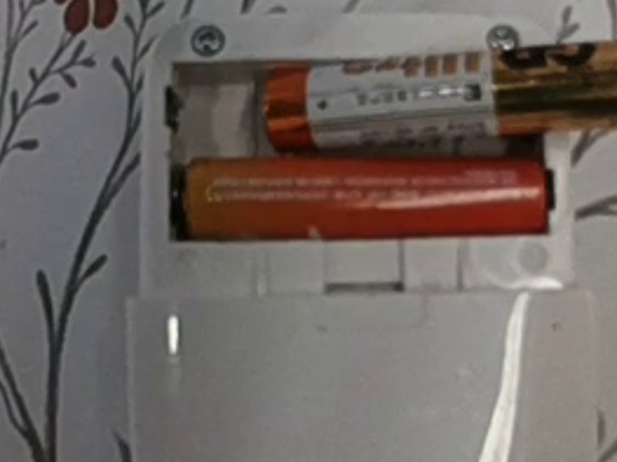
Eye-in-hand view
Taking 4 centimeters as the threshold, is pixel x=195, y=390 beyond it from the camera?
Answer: yes
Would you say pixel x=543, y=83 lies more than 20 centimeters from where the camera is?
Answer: no
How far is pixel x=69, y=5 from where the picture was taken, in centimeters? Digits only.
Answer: 12.3
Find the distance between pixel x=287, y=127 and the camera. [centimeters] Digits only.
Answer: 9.3
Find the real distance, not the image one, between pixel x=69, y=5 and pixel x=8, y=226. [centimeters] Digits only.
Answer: 3.7
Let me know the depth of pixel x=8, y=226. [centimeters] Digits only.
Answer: 12.1
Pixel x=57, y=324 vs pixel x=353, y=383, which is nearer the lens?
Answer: pixel x=353, y=383
